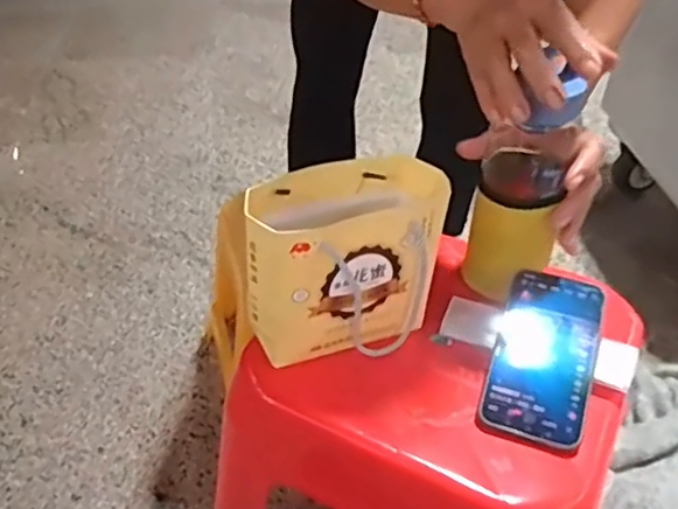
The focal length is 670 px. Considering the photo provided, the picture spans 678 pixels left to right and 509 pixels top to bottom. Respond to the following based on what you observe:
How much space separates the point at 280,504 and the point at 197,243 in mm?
665

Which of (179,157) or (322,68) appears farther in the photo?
(179,157)

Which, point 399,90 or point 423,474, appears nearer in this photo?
point 423,474

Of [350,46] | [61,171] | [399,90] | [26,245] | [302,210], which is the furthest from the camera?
[399,90]

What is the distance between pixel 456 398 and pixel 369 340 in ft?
0.291

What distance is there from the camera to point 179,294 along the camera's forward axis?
1342 millimetres

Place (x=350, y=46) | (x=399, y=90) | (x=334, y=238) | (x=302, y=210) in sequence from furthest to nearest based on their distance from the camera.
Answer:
(x=399, y=90) → (x=350, y=46) → (x=302, y=210) → (x=334, y=238)

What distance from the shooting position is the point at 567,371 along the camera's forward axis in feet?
1.902

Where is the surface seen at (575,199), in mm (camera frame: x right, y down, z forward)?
(191, -45, 608)

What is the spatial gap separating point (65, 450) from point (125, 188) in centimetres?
76.4

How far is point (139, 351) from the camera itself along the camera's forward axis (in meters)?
1.214

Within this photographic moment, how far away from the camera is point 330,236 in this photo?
526 millimetres

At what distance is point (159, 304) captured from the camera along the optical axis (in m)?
1.317

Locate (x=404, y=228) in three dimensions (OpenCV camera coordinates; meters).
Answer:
(0.049, -0.021, 0.555)

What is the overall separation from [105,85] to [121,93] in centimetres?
7.3

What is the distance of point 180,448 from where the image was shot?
1.057 m

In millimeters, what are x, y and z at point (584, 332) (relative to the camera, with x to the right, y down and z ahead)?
(199, 66, 605)

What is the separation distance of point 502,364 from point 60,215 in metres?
1.233

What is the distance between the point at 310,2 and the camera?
3.448 feet

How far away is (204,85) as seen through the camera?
79.50 inches

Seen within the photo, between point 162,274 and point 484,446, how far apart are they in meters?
0.971

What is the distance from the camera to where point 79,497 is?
38.21 inches

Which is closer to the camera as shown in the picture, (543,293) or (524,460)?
(524,460)
